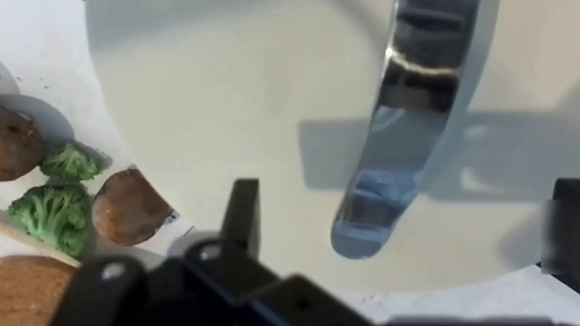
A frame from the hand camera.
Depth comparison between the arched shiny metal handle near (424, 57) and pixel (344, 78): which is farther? Pixel (344, 78).
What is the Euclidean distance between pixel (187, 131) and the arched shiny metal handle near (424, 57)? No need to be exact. About 3 inches.
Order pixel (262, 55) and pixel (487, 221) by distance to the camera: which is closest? Pixel (262, 55).
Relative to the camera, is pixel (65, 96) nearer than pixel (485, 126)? No.
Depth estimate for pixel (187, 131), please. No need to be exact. About 7 inches.
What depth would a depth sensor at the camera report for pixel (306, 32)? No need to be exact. About 6 inches.
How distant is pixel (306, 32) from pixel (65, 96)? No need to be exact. About 10 inches.
